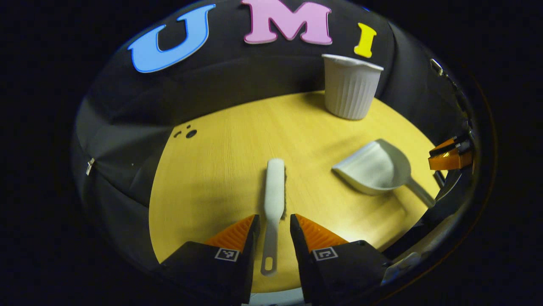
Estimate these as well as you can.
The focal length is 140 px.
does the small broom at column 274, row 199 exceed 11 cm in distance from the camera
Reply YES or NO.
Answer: YES
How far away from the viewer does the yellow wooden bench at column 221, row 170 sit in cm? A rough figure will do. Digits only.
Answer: 34
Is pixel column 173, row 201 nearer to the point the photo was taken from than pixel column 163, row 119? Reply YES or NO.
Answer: YES
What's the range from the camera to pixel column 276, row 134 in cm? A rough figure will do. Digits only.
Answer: 41
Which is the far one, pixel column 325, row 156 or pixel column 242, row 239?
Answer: pixel column 325, row 156
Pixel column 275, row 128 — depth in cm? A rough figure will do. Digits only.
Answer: 42
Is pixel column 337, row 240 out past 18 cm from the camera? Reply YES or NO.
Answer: NO
